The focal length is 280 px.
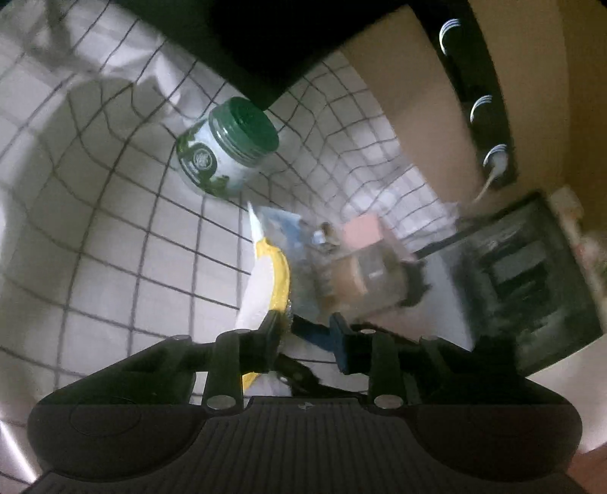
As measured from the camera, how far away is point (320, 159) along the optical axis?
421 mm

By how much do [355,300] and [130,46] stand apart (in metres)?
0.372

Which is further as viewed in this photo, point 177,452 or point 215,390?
point 215,390

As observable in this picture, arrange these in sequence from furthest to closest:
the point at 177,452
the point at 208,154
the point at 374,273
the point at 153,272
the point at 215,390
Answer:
1. the point at 374,273
2. the point at 208,154
3. the point at 153,272
4. the point at 215,390
5. the point at 177,452

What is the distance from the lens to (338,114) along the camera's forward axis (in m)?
0.390

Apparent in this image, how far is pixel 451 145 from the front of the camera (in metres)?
0.472

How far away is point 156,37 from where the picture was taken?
205mm

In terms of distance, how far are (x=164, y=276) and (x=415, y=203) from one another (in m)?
0.526

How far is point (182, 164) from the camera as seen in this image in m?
0.229

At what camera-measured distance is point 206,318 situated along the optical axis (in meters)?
0.211

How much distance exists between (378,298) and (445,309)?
1.161 ft

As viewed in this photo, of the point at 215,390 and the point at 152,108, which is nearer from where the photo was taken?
the point at 215,390

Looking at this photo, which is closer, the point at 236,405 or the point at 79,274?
the point at 236,405

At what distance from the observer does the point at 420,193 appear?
554mm

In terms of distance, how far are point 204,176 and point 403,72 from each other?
0.331 m

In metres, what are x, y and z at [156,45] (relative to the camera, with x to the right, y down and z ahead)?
(-0.154, -0.212, 0.207)

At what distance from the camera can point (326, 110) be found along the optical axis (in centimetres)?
38.2

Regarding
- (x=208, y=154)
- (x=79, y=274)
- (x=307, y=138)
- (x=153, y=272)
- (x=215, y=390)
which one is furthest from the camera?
(x=307, y=138)

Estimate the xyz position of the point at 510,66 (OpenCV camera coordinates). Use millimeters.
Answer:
(344, -308, 304)

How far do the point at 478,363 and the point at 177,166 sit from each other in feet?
0.902

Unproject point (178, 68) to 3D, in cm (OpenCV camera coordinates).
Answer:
(-13.4, -19.2, 23.4)

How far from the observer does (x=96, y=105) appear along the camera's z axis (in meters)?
0.156

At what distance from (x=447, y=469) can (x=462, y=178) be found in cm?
63.6
